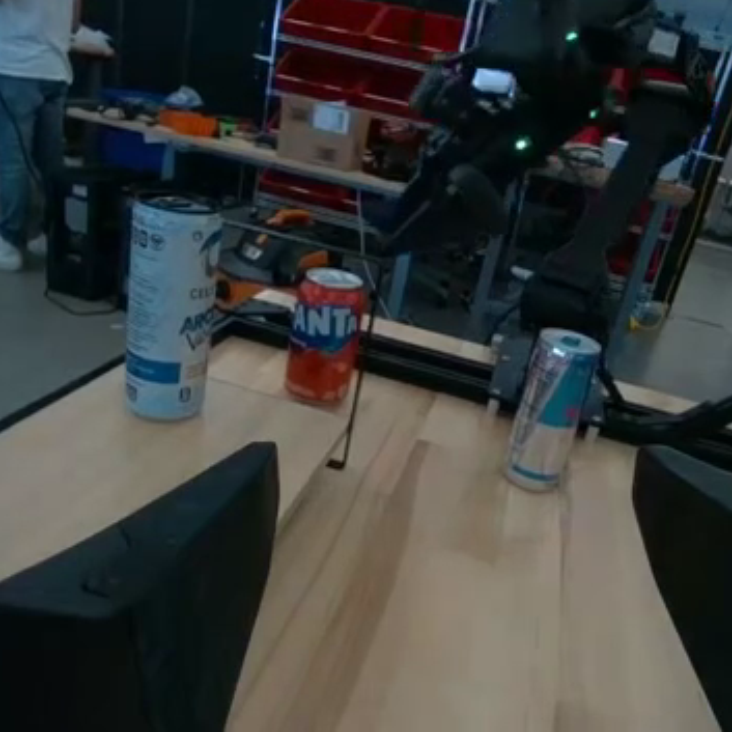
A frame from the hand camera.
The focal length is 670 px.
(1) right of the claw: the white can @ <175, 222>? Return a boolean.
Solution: False
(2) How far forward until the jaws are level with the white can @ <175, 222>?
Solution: About 342mm.
